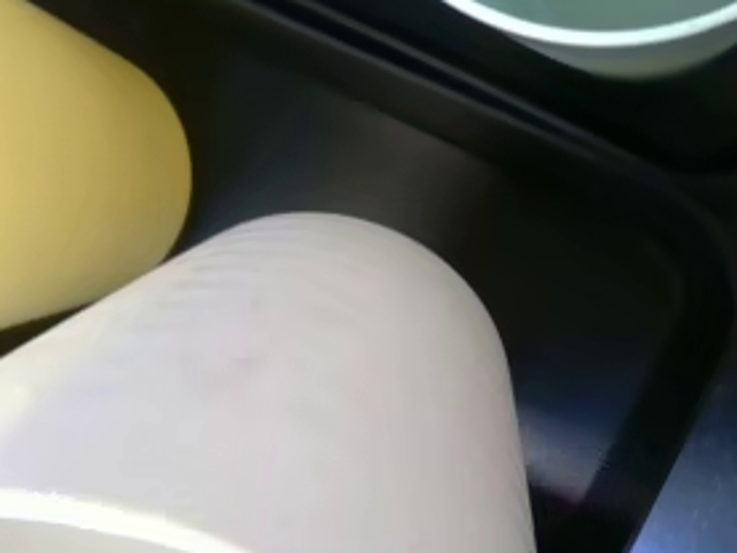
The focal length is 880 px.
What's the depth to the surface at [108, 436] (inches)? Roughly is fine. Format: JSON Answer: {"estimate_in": 3}
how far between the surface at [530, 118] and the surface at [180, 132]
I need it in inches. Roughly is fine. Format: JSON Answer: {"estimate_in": 3}
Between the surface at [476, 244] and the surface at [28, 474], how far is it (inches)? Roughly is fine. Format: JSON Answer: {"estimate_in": 5}
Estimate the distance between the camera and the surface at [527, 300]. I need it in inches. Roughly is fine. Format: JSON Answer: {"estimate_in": 7}
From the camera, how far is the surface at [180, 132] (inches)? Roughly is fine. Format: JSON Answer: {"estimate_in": 8}
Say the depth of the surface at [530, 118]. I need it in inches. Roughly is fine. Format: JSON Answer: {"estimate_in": 7}
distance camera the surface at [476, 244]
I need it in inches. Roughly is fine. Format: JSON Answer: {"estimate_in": 7}
